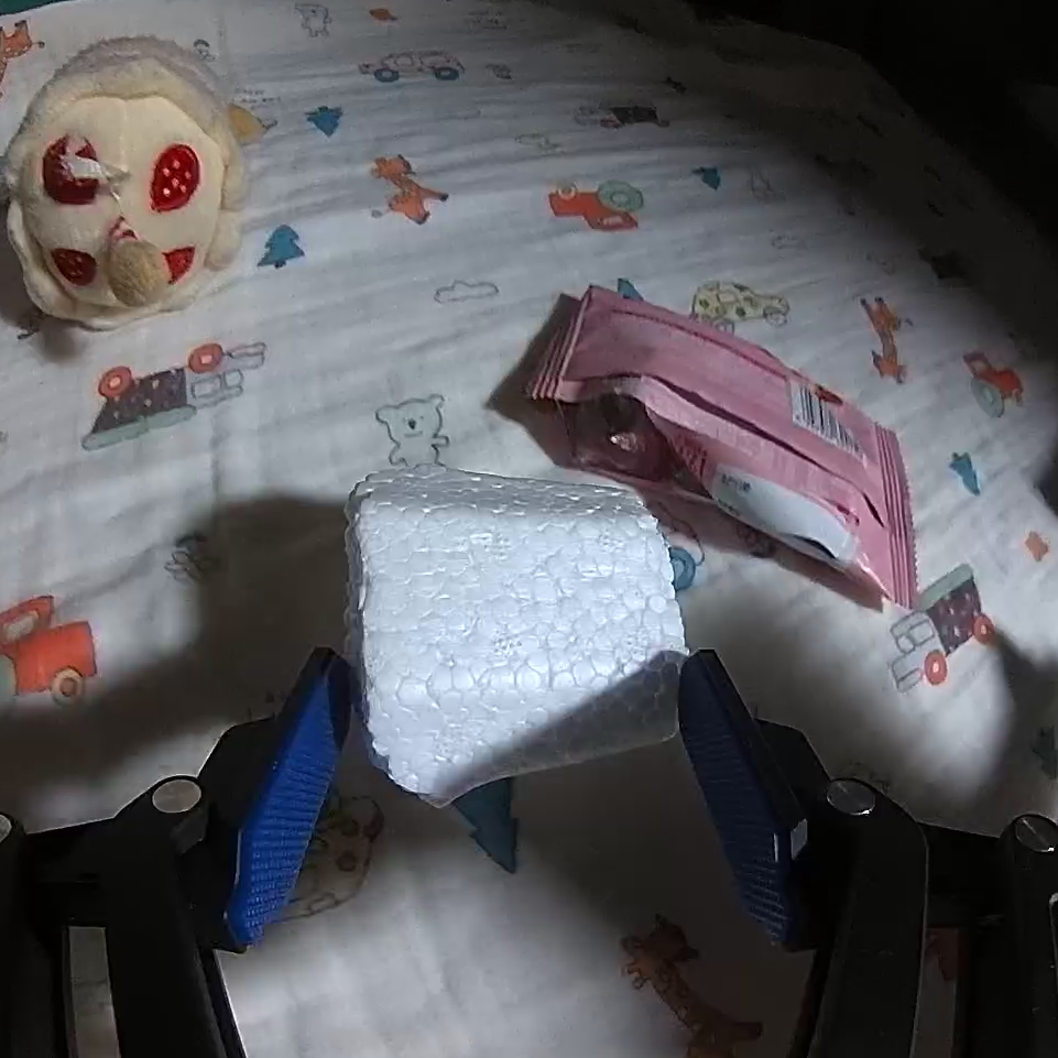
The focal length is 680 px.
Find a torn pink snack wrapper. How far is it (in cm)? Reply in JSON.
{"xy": [666, 402], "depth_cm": 17.6}
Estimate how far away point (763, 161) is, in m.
0.314
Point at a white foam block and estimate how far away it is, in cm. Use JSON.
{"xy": [513, 611], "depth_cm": 11.3}
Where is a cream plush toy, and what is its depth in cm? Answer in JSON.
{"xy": [122, 163], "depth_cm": 14.0}
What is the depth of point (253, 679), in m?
0.144
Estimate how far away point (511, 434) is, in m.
0.193
